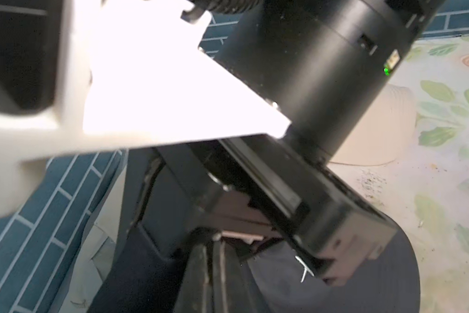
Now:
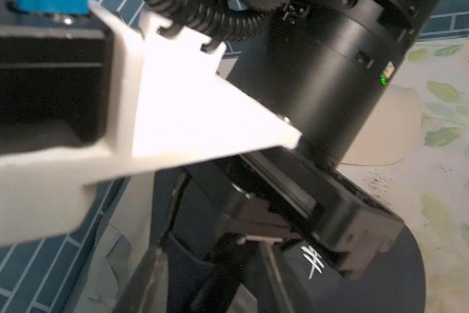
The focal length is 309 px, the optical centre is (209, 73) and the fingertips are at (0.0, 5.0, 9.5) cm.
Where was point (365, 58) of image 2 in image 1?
[368, 43]
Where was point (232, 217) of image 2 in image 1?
[207, 210]
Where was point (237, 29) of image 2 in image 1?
out of view
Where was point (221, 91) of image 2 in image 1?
[202, 67]
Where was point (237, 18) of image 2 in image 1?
out of view
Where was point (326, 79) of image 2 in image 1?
[323, 63]
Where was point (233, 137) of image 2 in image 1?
[212, 120]
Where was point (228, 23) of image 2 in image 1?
out of view
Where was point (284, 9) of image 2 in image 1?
out of view
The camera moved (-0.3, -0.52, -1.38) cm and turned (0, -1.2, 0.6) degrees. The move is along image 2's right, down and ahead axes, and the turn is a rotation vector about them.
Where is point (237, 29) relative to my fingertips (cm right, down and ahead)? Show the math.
In image 1: out of view, so can't triangulate
Estimated depth ≈ 9.5 cm
Right of the camera = (x - centre x) * depth / focal length = (237 - 209) * 9.5 / 309 = 0.9 cm
Down from the camera = (y - centre y) * depth / focal length = (29 - 73) * 9.5 / 309 = -1.4 cm
From the fingertips = (right, down, depth) - fingertips = (0.9, -1.4, 9.5) - (0.0, 5.0, 9.5) = (0.9, -6.4, 0.0) cm
Between the fingers? no
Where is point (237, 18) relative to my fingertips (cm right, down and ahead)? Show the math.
In image 1: out of view, so can't triangulate
Estimated depth ≈ 9.5 cm
Right of the camera = (x - centre x) * depth / focal length = (237 - 209) * 9.5 / 309 = 0.9 cm
Down from the camera = (y - centre y) * depth / focal length = (18 - 73) * 9.5 / 309 = -1.7 cm
From the fingertips = (right, down, depth) - fingertips = (0.9, -1.7, 9.5) - (0.0, 5.0, 9.5) = (0.9, -6.7, 0.0) cm
Between the fingers? no
